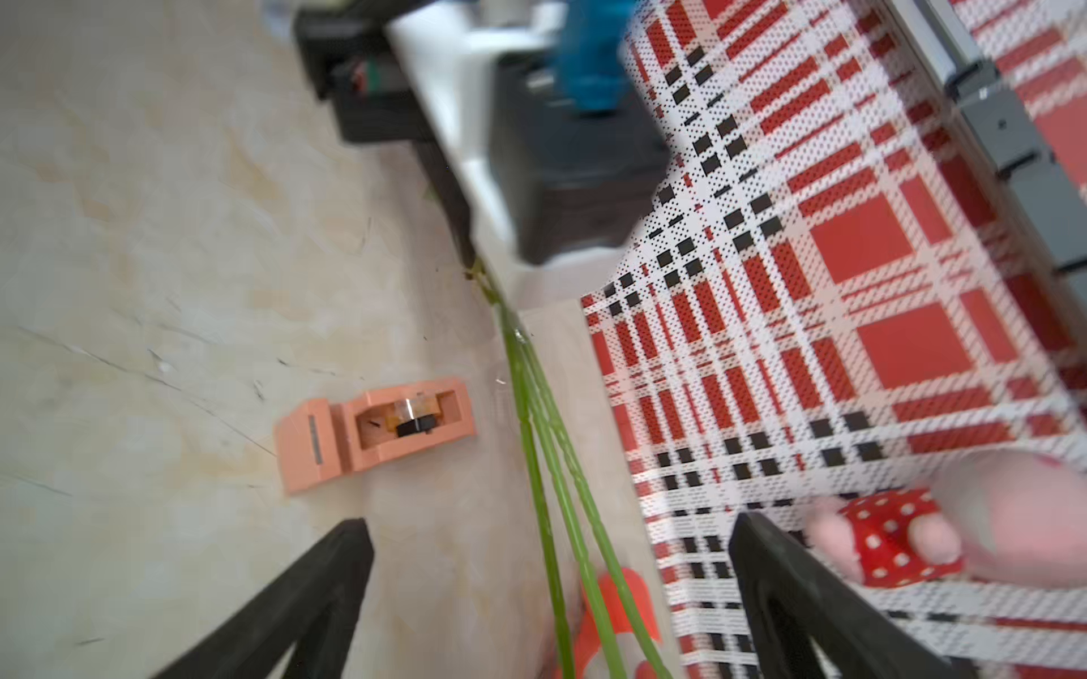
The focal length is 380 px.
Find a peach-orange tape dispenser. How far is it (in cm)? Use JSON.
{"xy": [334, 439], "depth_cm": 21.6}
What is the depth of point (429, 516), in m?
0.303
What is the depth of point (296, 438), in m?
0.230
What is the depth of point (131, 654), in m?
0.176
